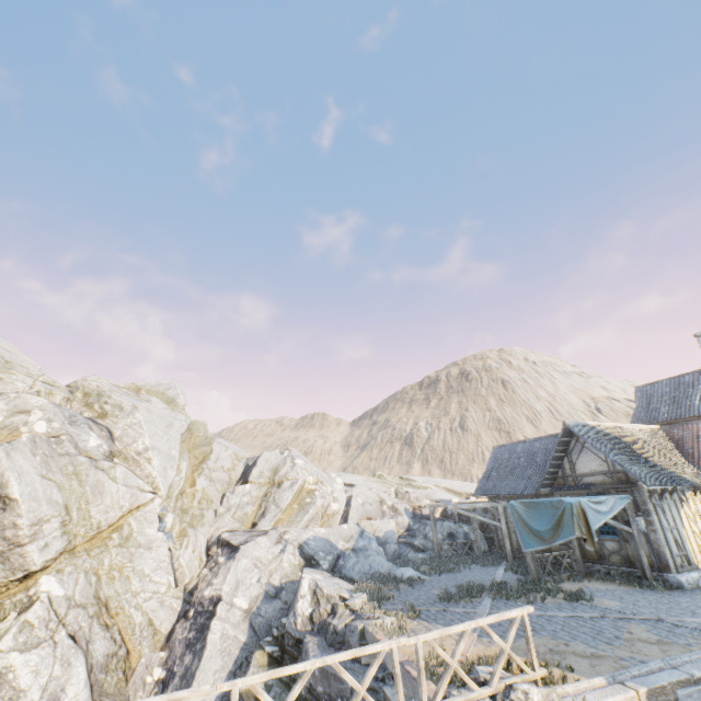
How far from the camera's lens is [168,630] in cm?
1500

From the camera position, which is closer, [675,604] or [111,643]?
[675,604]

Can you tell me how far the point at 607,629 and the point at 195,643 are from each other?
572 inches

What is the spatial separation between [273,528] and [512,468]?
570 inches

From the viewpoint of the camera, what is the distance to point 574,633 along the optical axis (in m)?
9.25

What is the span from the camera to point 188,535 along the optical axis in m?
18.1

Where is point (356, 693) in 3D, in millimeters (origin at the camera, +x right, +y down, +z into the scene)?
(92, 5251, 5359)

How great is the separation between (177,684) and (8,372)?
1688 centimetres

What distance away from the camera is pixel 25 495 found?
13.9 m

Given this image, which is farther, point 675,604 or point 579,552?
point 579,552

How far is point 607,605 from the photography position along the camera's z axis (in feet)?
37.0

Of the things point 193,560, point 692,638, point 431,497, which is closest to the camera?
point 692,638

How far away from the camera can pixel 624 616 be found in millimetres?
10211

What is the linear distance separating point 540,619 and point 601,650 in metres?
2.38

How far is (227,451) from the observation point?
25859 mm

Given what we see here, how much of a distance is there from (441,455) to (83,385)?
70.8m

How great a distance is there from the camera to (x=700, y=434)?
57.8 feet

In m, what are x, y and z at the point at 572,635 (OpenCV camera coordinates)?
(5.77, 7.43, 9.12)

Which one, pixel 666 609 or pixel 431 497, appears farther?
pixel 431 497

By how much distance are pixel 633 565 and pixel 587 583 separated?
1995 millimetres

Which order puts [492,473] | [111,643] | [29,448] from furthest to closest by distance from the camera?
[492,473]
[29,448]
[111,643]

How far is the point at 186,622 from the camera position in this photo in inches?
595

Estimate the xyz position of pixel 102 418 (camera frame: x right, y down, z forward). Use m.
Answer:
(-14.39, 3.97, 20.33)
